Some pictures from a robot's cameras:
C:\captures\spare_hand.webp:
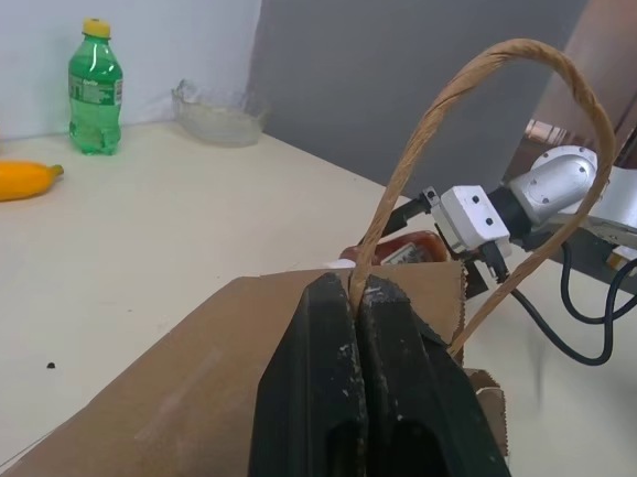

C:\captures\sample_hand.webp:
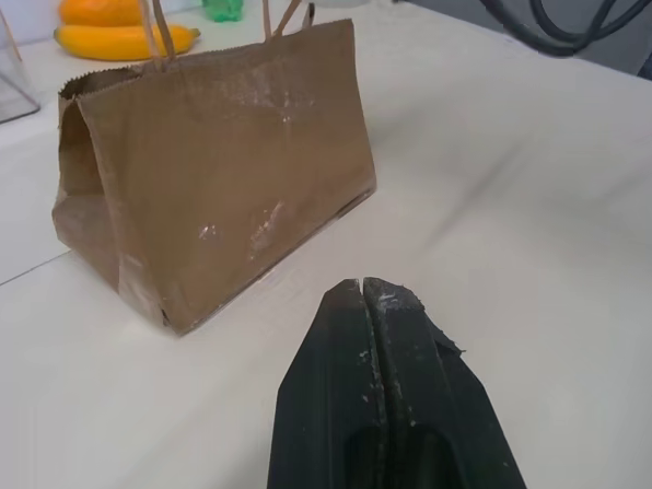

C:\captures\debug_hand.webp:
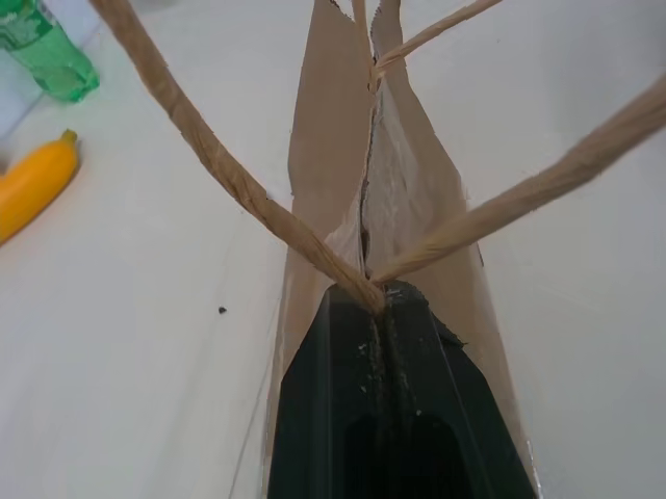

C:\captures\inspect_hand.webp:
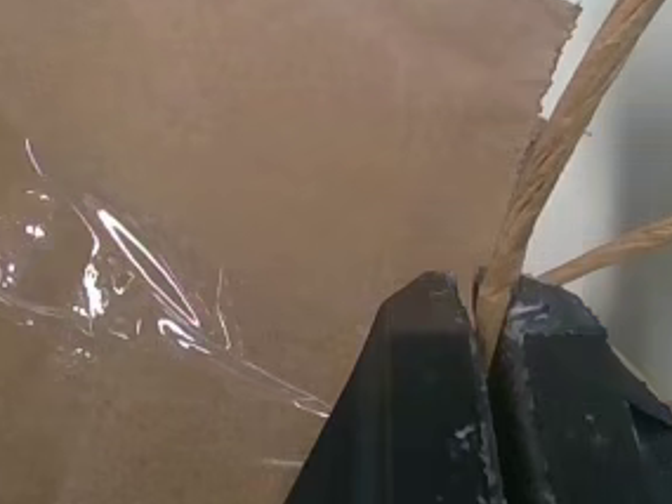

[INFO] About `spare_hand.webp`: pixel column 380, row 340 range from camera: 3 in
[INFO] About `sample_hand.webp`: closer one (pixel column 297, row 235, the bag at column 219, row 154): the bag at column 219, row 154
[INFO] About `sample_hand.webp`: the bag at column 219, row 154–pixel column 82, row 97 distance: 3 in
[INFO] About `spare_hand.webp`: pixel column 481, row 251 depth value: 13 in
